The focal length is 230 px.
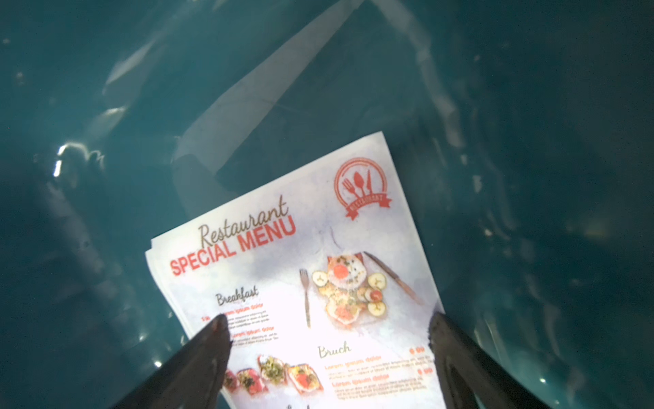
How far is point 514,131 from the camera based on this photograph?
3.00 inches

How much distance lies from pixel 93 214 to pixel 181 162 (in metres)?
0.072

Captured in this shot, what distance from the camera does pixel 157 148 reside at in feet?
0.365

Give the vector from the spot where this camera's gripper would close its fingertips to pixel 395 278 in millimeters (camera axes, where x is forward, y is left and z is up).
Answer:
(1, -28, 19)

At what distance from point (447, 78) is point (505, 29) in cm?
1.9

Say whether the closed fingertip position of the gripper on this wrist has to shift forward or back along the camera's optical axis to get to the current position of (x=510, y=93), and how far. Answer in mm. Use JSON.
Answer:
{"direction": "back", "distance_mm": 21}

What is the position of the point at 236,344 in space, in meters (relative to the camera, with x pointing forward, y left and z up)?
(0.124, 0.050, -0.073)

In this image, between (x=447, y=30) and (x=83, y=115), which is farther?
(x=83, y=115)

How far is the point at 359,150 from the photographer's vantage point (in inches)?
3.51

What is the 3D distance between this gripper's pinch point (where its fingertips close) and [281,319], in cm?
3.2

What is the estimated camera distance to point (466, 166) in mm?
83

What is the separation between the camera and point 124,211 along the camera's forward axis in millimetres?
126

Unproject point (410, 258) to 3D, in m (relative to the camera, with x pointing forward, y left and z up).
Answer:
(0.094, -0.033, -0.023)

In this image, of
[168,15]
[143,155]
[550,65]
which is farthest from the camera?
[143,155]

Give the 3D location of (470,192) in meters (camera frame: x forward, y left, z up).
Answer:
(0.084, -0.052, 0.002)

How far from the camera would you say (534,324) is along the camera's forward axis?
0.087 meters

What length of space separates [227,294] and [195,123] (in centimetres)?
8.0

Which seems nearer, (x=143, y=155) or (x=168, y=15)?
(x=168, y=15)

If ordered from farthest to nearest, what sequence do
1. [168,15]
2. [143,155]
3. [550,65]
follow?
[143,155] > [168,15] > [550,65]

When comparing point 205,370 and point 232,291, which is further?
point 232,291

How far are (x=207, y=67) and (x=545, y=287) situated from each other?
0.153 metres

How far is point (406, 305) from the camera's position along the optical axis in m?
0.098

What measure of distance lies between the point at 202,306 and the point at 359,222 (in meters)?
0.099

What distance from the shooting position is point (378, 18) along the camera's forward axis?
0.077m

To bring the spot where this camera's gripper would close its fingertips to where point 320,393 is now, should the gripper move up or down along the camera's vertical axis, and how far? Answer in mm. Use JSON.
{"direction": "down", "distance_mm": 43}

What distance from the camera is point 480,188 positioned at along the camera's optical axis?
83mm

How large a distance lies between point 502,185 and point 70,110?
0.657 feet
